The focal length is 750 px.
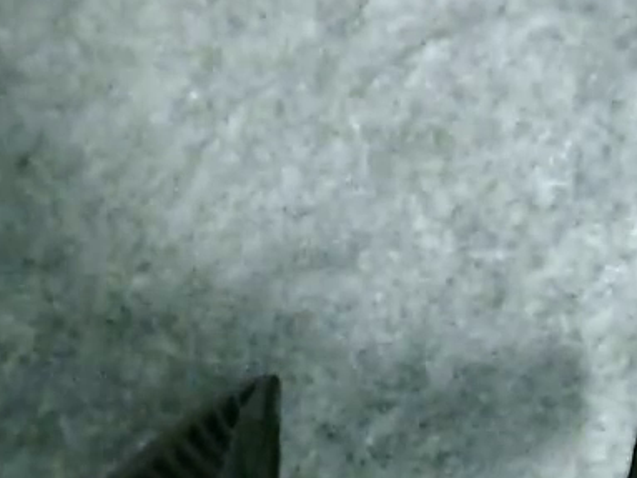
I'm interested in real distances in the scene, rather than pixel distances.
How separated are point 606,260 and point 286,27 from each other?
76mm

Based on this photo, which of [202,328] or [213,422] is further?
[202,328]

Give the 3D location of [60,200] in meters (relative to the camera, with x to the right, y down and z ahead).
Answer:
(-0.049, -0.007, 0.144)

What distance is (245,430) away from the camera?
0.110 metres

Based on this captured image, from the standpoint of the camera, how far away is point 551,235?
0.139 m

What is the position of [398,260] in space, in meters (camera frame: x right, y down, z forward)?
(0.015, 0.004, 0.140)

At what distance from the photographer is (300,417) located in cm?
13.6

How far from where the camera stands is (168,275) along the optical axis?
0.462 ft

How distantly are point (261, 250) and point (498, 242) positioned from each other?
1.75 inches

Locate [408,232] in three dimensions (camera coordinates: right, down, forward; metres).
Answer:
(0.017, -0.001, 0.141)

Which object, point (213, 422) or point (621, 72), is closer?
point (213, 422)

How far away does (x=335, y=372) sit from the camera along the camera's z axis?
137mm

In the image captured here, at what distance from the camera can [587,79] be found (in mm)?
144

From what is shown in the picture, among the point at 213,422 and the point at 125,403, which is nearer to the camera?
the point at 213,422

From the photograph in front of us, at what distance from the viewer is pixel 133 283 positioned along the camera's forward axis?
0.464 ft

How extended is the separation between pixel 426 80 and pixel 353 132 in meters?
0.017

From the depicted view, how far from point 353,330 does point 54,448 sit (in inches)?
2.29

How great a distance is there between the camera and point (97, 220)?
14.4 cm

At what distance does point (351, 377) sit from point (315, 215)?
3.1cm

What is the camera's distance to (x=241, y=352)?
138 mm

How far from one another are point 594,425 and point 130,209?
94 millimetres
